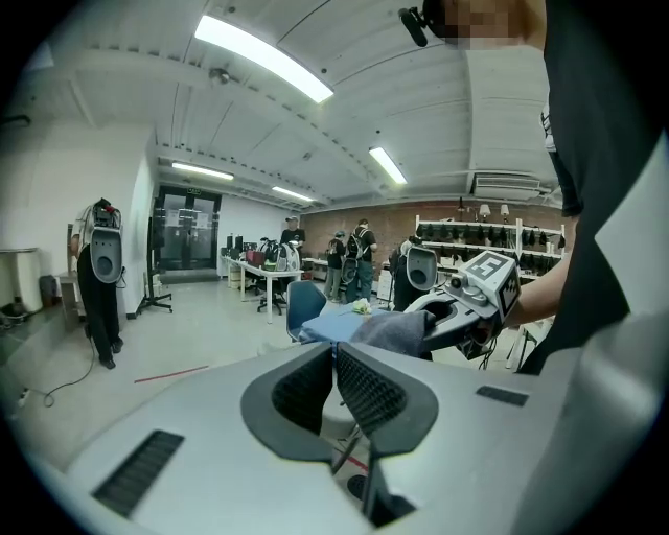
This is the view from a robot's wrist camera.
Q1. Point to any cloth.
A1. [395, 332]

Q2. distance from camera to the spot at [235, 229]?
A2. 466 cm

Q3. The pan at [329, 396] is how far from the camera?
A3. not in this picture

